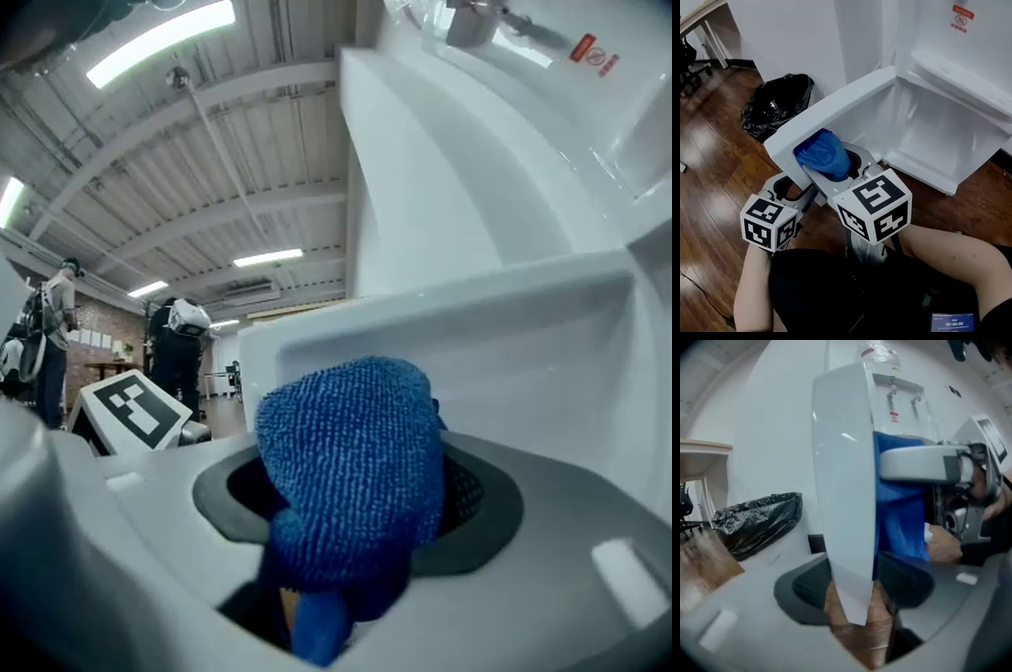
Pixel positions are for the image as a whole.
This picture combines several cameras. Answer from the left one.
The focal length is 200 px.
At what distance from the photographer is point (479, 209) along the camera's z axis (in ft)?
0.760

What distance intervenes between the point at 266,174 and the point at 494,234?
275.6 cm

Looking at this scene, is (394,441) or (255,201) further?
(255,201)

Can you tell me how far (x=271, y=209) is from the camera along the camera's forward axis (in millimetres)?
2345

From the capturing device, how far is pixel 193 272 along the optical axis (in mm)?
3504

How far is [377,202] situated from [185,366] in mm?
1916

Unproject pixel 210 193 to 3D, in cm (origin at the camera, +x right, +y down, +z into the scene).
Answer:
(-166.9, -180.9, 207.7)

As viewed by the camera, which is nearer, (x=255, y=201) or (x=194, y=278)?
(x=255, y=201)

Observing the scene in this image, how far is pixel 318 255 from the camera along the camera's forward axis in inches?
142.34

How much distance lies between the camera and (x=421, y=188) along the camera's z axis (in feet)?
1.244

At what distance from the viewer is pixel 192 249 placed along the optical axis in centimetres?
286.8

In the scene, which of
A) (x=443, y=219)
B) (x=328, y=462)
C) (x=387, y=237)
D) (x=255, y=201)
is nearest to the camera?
(x=328, y=462)

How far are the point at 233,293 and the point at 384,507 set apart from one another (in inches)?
193.77

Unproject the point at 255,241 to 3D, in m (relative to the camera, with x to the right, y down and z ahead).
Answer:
(-1.377, -1.556, 3.101)

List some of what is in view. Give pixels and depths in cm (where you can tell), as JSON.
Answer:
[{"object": "blue looped-pile cloth", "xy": [355, 459], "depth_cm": 5.9}, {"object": "long ceiling strip lights", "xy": [158, 43]}]

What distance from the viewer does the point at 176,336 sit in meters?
1.489

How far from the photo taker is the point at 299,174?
6.769 feet

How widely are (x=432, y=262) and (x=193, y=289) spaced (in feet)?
14.918
